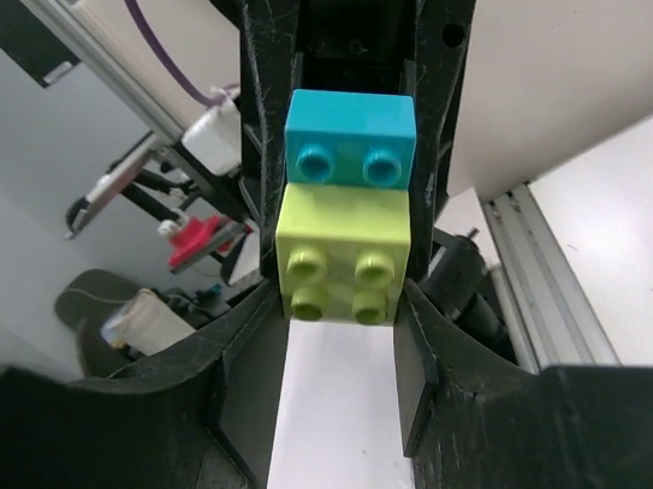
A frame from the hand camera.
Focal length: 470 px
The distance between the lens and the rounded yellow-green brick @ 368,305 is 12 centimeters.
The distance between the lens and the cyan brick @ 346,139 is 11 centimeters.
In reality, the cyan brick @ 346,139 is 3 centimeters wide.
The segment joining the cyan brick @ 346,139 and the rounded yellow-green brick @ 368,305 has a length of 4 centimeters.
